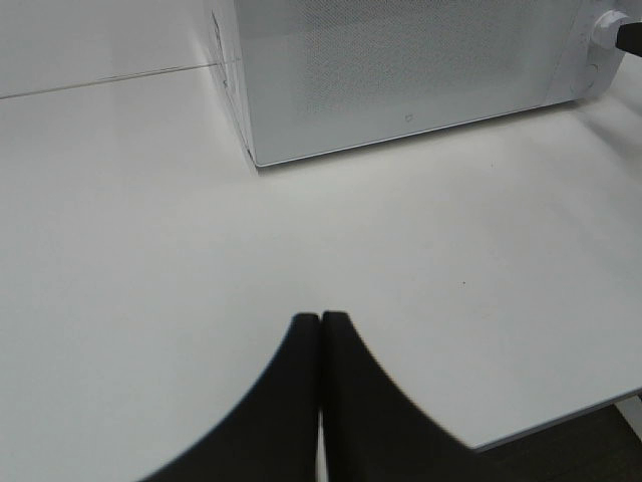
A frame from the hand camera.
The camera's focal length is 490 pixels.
Query: what's the real distance pixel (124, 148) to pixel (455, 372)
Measure in metres.
Result: 0.292
Query: Depth-wise, which is further back, pixel (533, 103) or pixel (455, 372)?
Result: pixel (533, 103)
Query: Which sits further from the lens, pixel (161, 439) or pixel (518, 63)?
Result: pixel (518, 63)
Query: What is the direct line distance between pixel (533, 103) and pixel (533, 217), in metres?
Result: 0.111
